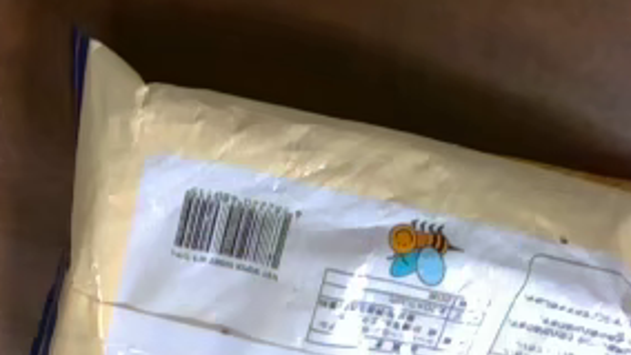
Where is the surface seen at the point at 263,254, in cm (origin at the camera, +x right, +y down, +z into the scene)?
(-1.2, 1.7, 16.7)

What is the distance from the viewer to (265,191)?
0.536 ft

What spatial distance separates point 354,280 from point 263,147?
0.039 m

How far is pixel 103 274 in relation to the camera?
0.169 metres

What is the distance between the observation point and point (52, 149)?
19.2 cm

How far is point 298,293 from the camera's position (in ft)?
0.563

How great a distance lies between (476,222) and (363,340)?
0.131 feet

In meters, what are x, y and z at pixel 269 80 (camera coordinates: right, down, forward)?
(-0.012, -0.026, 0.188)

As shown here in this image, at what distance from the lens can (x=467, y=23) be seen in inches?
7.35

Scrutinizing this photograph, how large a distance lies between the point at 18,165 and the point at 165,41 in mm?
54

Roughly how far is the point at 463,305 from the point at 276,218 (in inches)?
1.99

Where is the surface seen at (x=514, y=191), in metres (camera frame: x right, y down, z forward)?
(0.046, 0.003, 0.171)

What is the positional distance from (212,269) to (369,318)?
0.040 meters

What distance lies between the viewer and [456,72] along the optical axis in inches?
7.53

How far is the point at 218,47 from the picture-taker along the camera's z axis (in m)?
0.184

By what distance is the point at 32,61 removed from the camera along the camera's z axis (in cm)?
18.2

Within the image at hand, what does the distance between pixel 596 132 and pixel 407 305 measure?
7.4 centimetres

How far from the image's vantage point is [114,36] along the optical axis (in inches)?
7.14
